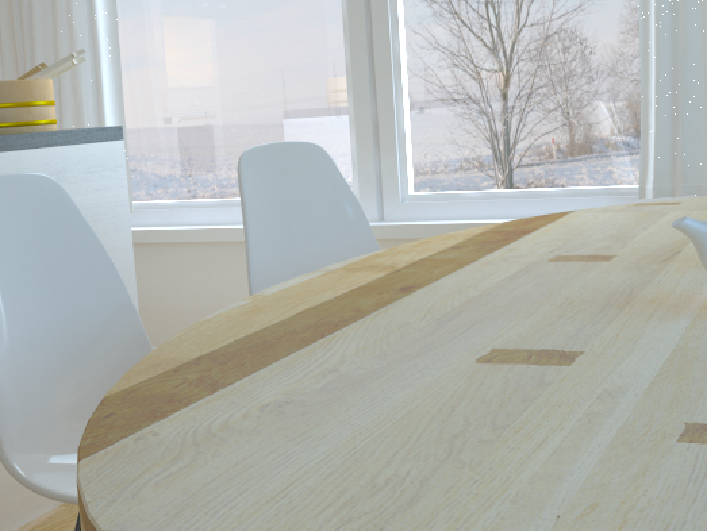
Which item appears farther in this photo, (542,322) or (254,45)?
(254,45)

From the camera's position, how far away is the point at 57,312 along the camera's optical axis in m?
1.86

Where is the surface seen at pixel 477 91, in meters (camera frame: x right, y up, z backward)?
(0.42, 0.59, -4.06)

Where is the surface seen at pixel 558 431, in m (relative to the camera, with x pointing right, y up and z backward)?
(0.15, -0.12, -0.88)

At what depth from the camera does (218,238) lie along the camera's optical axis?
14.4 ft

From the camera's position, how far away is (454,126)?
4.12 m

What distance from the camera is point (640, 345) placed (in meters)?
1.15

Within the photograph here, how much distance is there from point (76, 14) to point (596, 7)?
74.8 inches

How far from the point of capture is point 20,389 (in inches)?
68.0

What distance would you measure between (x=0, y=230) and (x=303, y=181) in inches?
35.0

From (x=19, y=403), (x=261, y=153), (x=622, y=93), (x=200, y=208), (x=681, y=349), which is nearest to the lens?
(x=681, y=349)

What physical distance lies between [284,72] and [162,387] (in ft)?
10.9

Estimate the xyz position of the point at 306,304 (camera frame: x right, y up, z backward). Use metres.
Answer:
(-0.06, -0.05, -1.51)

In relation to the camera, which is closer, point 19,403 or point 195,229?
point 19,403

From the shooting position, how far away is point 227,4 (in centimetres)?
438

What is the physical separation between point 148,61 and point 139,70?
0.05 meters

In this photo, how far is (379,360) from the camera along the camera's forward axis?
1.16 metres

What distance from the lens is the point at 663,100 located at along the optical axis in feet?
12.0

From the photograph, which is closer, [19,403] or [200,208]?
[19,403]

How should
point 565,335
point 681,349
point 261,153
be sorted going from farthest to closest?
point 261,153
point 565,335
point 681,349

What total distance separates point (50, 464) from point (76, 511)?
1.35 m

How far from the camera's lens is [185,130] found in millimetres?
4529

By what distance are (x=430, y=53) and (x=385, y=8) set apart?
0.71ft
